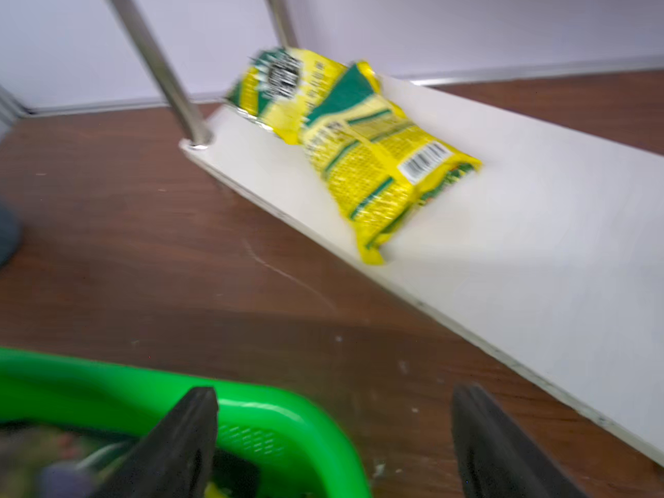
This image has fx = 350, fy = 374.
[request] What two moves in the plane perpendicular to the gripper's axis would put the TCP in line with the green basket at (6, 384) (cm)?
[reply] Left 21.2 cm, down 11.9 cm.
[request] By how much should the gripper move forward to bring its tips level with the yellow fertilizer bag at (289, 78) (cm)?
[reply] 29.7 cm.
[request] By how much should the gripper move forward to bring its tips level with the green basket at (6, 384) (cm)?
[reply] 9.9 cm.
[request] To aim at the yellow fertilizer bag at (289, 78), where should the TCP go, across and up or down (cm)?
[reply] Left 2.6 cm, up 4.2 cm.
